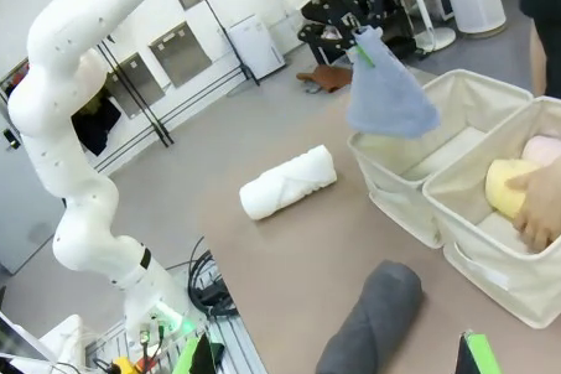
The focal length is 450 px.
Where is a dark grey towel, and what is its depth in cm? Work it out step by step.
Pixel: (373, 330)
Opposite edges: (345, 318), (395, 349)
Apparent size = √((395 − 345)² + (349 − 318)²) = 59 px
True size ≈ 7.9 cm
Depth = focal length × true size / apparent size = 450 × 7.9 / 59 = 60.3 cm
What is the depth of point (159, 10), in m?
3.651
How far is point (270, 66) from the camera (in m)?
4.190
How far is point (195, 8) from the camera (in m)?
3.801
